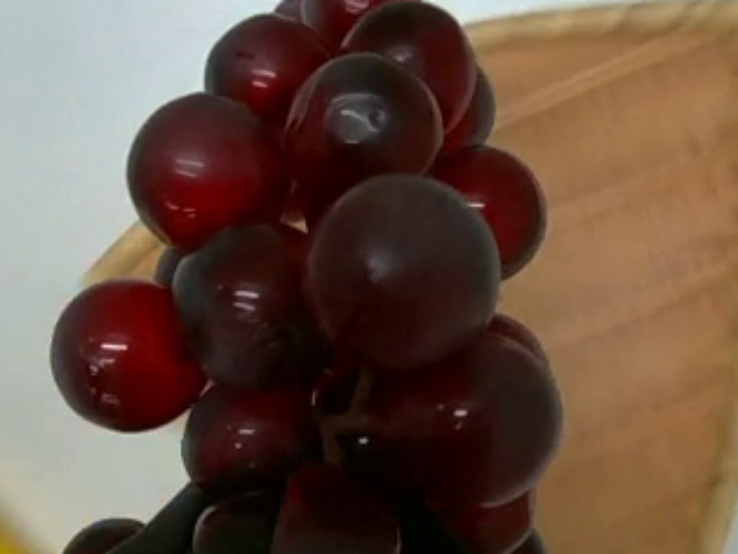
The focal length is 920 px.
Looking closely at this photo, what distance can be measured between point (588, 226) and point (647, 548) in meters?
0.105

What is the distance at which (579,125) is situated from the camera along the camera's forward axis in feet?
0.975

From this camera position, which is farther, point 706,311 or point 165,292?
point 706,311

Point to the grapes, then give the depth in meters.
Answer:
(346, 289), 0.106 meters

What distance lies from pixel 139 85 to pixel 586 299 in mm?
173

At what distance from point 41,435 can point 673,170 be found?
0.240 metres

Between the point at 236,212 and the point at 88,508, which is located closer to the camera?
the point at 236,212

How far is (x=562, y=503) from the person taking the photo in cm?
30.0

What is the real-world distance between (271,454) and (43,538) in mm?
260

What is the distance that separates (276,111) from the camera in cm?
13.6

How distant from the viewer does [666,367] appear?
0.298 metres

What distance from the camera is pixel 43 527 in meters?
0.337

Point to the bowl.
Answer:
(654,313)

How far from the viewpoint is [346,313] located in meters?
0.106

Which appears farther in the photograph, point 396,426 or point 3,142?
point 3,142

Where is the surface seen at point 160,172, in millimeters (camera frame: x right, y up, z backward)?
(-28, 14, -125)

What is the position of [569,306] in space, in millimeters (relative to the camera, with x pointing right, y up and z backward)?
(66, -10, -307)

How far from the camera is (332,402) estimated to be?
0.119m

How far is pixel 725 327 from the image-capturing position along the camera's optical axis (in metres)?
0.288
